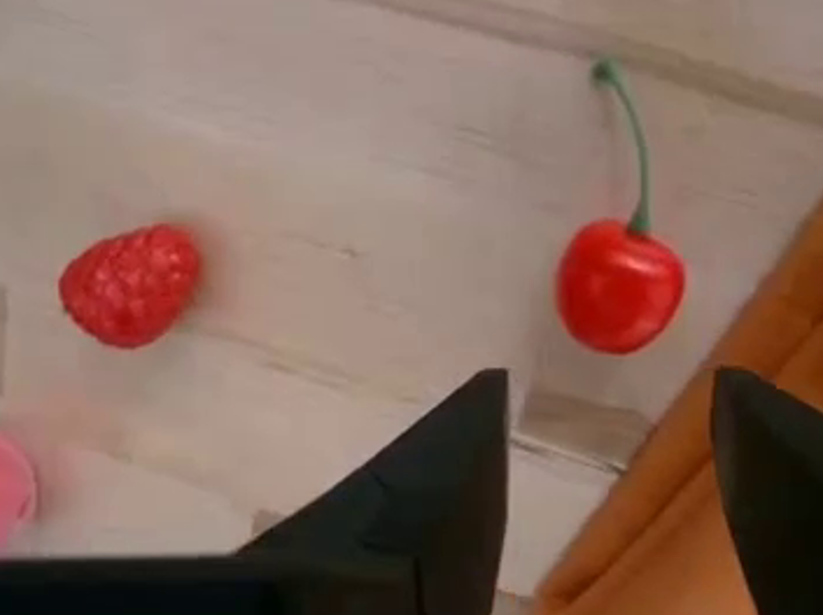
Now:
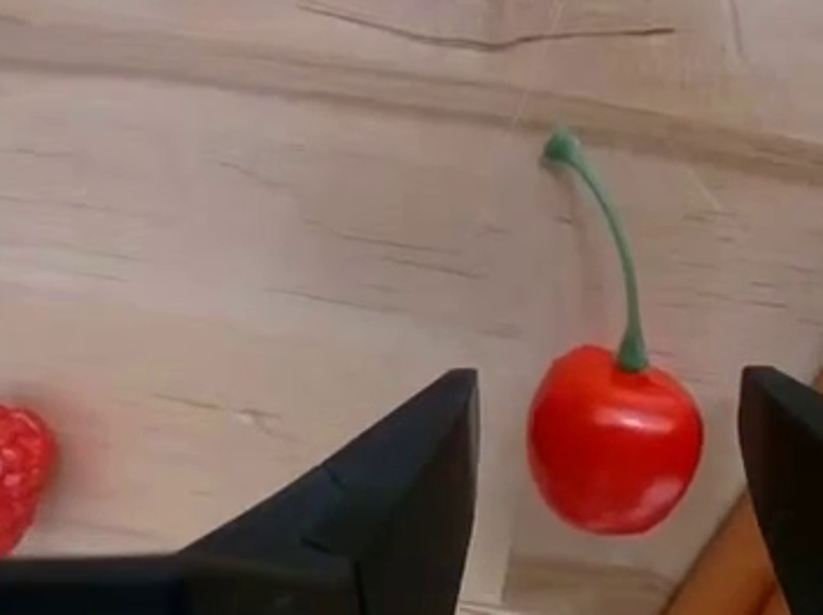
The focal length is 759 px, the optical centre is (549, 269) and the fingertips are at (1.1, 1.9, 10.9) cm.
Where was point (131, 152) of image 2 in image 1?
[293, 44]
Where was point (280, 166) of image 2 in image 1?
[400, 65]
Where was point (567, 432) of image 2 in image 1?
[586, 268]
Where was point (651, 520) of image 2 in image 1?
[642, 341]
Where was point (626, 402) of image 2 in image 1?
[632, 255]
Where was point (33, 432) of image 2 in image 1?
[189, 247]
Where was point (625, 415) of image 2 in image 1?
[631, 263]
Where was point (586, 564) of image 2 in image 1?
[587, 403]
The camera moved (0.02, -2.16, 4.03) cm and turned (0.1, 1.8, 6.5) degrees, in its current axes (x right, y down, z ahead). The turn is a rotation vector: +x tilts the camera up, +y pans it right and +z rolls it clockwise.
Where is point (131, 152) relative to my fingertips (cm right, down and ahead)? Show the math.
Same point in image 1: (293, 44)
Lens distortion: small
Corrected for the turn = (293, 44) rotated by (-0.1, -1.8, -6.5) degrees = (242, 75)
Disparity in x = 242 − 131 = 111 px
Pixels from centre = 242 − 549 = -307 px
Depth = (focal length × move right − pixels from centre × move ahead) ÷ disparity = (759 × 0.02 − (-307) × 4.03) ÷ 111 = (15.18 − (-1237.21)) ÷ 111 = 1252.39 ÷ 111 = 11.3 cm
Right of the camera = (x − centre x) × depth ÷ focal length = (131 − 549) × 11.3 ÷ 759 = -6.2 cm
Down from the camera = (y − centre y) × depth ÷ focal length = (152 − 269) × 11.3 ÷ 759 = -1.7 cm
From the fingertips = (right, down, depth) − fingertips = (-6.2, -1.7, 11.3) − (1.1, 1.9, 10.9) = (-7.3, -3.6, 0.4) cm
Would closing now pinch that exact spot? no
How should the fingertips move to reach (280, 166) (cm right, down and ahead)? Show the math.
Same point in image 1: (400, 65)
Lens distortion: small
Corrected for the turn = (400, 65) rotated by (-0.1, -1.8, -6.5) degrees = (353, 85)
Disparity in y = 85 − 166 = -81 px
Pixels from centre = 85 − 269 = -184 px
Depth = (focal length × move down − pixels from centre × move ahead) ÷ disparity = (759 × (-2.16) − (-184) × 4.03) ÷ (-81) = (-1639.44 − (-741.52)) ÷ (-81) = -897.92 ÷ (-81) = 11.1 cm
Right of the camera = (x − centre x) × depth ÷ focal length = (280 − 549) × 11.1 ÷ 759 = -3.9 cm
Down from the camera = (y − centre y) × depth ÷ focal length = (166 − 269) × 11.1 ÷ 759 = -1.5 cm
From the fingertips = (right, down, depth) − fingertips = (-3.9, -1.5, 11.1) − (1.1, 1.9, 10.9) = (-5.0, -3.4, 0.2) cm
Would closing now pinch that exact spot? no
